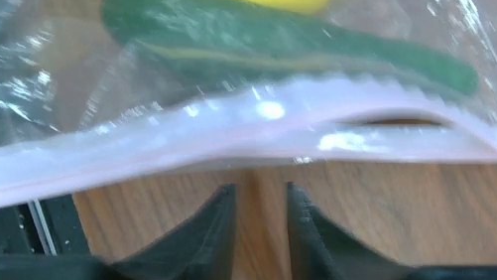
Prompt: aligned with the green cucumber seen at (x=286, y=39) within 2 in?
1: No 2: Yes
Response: 2

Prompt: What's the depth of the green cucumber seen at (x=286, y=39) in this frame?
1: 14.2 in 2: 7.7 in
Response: 2

